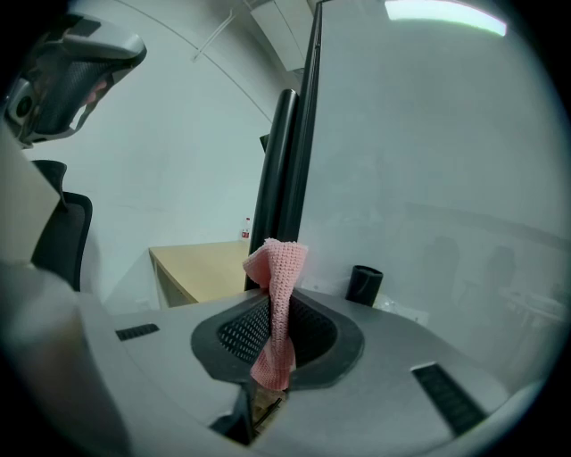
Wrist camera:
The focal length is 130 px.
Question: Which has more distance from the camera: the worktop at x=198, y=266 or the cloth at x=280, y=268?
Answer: the worktop

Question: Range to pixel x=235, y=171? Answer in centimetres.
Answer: 107.6 centimetres

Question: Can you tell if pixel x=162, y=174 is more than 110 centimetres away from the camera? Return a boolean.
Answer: false

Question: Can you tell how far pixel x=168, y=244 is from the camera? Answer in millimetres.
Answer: 667 millimetres

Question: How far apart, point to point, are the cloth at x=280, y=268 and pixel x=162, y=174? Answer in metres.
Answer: 0.896 metres

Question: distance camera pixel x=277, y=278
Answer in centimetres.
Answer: 9.4 centimetres

